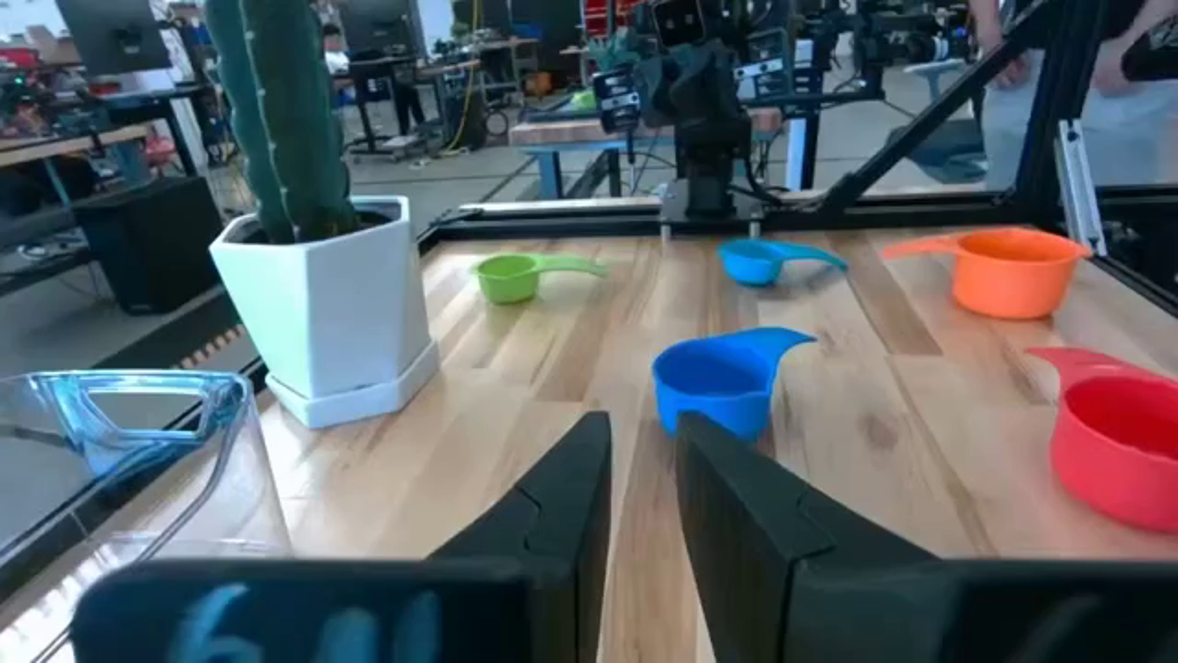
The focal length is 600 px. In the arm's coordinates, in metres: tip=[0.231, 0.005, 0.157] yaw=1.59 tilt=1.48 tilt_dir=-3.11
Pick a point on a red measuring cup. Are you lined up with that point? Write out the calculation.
Red measuring cup: pixel (1110, 387)
Where the gripper would land, going straight down: below the picture
Gap right in the picture: about 0.265 m
Gap up in the picture: about 0.195 m
Picture right, in the arm's axes = (cos(yaw), sin(yaw)) = (cos(1.59), sin(1.59)) = (-0.019, 1.000)
Picture up, in the arm's axes = (-sin(yaw), cos(yaw)) = (-1.000, -0.019)
Move = gap right * picture right + gap up * picture up = 0.265 * (-0.019, 1.000) + 0.195 * (-1.000, -0.019) = (-0.200, 0.261) m
New position = tip + move = (0.231, 0.005) + (-0.200, 0.261) = (0.031, 0.266) m
Distance to move = sqrt((-0.200)^2 + 0.261^2) = 0.329 m
Lined up (within 0.02 m)? 0.329 >= 0.02, so no
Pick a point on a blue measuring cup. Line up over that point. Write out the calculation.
Blue measuring cup: pixel (718, 369)
Where the gripper would land, going straight down: below the picture
Gap right in the picture: about 0.062 m
Gap up in the picture: about 0.275 m
Picture right, in the arm's axes = (cos(yaw), sin(yaw)) = (cos(1.59), sin(1.59)) = (-0.019, 1.000)
Picture up, in the arm's axes = (-sin(yaw), cos(yaw)) = (-1.000, -0.019)
Move = gap right * picture right + gap up * picture up = 0.062 * (-0.019, 1.000) + 0.275 * (-1.000, -0.019) = (-0.276, 0.057) m
New position = tip + move = (0.231, 0.005) + (-0.276, 0.057) = (-0.045, 0.062) m
Distance to move = sqrt((-0.276)^2 + 0.057^2) = 0.282 m
Lined up before the move (within 0.02 m)? 0.282 >= 0.02, so no
